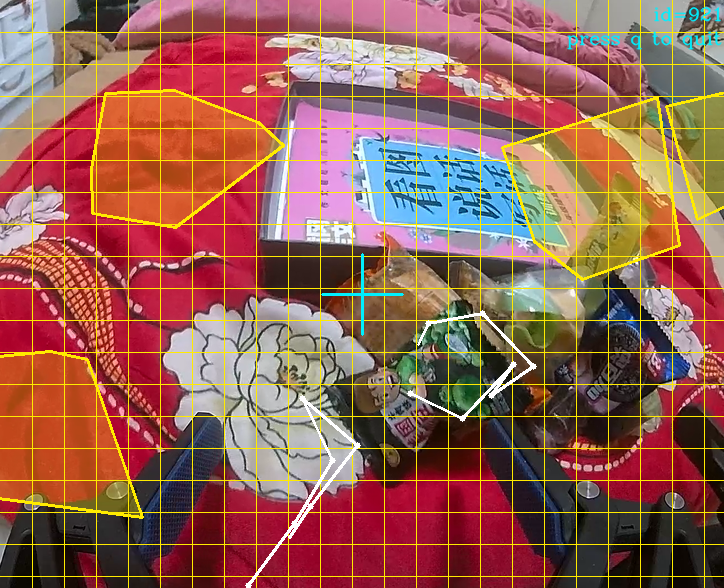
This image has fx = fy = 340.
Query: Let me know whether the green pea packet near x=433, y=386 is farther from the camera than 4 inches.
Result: yes
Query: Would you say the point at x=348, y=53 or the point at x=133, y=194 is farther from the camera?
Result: the point at x=348, y=53
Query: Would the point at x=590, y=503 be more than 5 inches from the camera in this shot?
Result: no
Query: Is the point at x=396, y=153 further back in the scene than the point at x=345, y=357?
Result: yes
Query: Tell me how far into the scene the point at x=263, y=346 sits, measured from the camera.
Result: 6.0 inches
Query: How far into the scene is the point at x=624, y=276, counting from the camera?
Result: 6.6 inches
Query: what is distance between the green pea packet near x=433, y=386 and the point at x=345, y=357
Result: 1.9 inches
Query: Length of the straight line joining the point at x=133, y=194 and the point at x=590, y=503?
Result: 12.0 inches
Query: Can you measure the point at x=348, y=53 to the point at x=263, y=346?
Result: 19.7 inches
